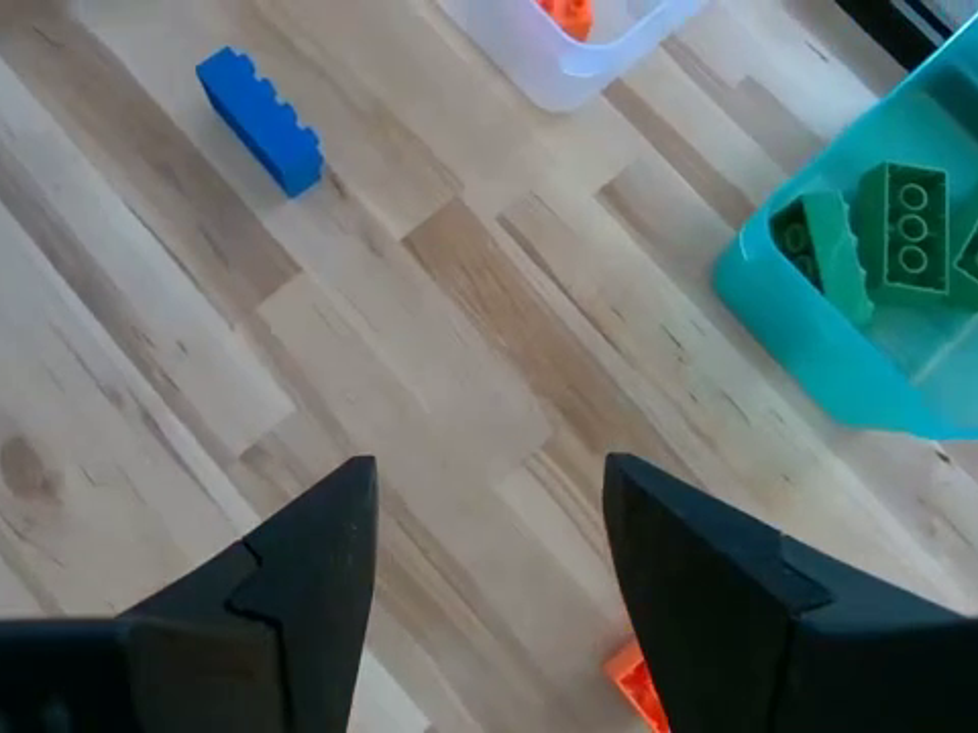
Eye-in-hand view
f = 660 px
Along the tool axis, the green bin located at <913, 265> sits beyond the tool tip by 8.5 in.
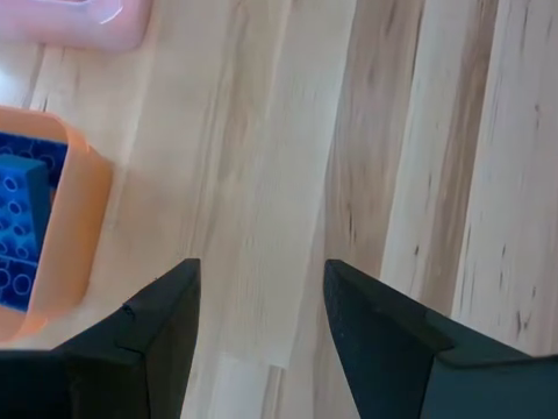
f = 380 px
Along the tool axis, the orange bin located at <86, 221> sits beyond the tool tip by 5.0 in.
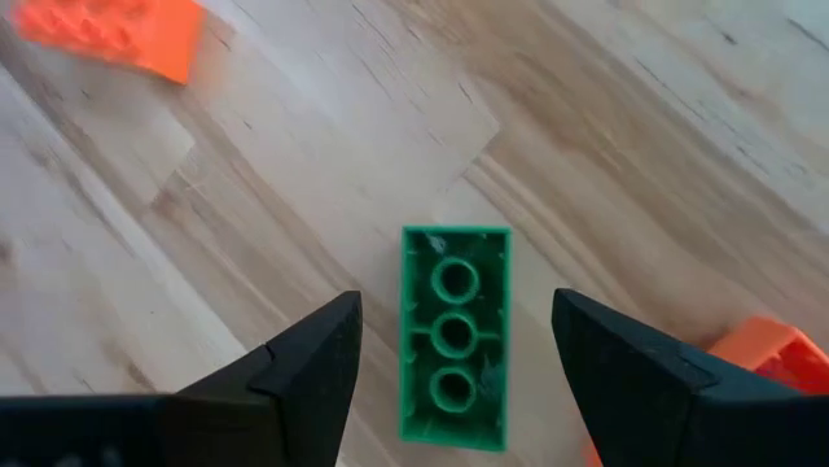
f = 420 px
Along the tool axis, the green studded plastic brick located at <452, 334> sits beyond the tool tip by 0.5 in.
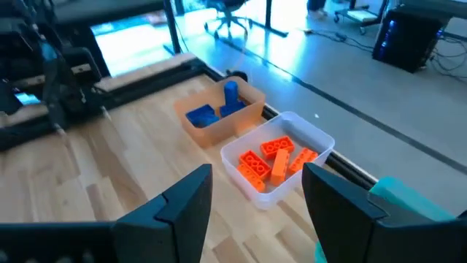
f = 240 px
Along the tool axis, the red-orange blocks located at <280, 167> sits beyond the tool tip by 11.4 in.
